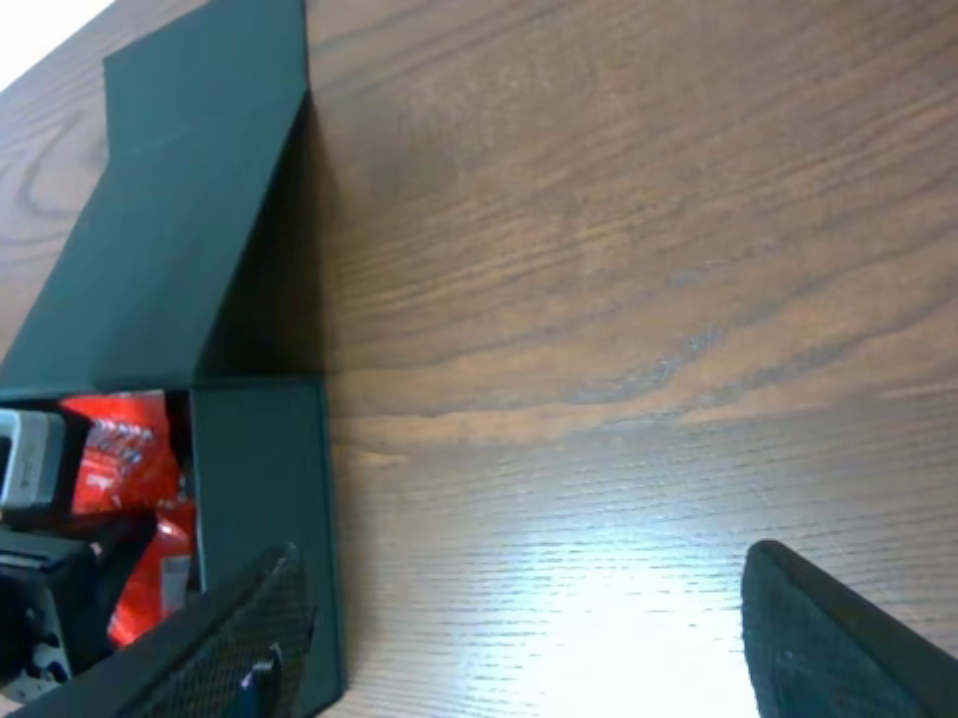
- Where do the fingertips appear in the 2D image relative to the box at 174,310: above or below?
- below
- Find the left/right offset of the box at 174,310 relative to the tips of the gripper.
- 6.8 inches to the left
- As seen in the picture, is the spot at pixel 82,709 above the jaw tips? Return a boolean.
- false
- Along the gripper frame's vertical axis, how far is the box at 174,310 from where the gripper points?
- 1.6 inches down
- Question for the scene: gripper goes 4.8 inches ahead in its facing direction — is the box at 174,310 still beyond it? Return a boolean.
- true
